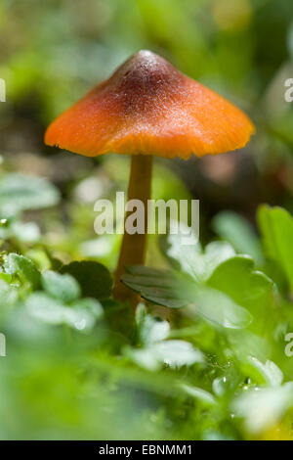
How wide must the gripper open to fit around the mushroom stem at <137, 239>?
5 mm
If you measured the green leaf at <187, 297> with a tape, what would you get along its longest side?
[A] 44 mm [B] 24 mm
[B] 24 mm
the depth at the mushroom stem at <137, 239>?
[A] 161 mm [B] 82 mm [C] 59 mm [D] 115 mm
[A] 161 mm
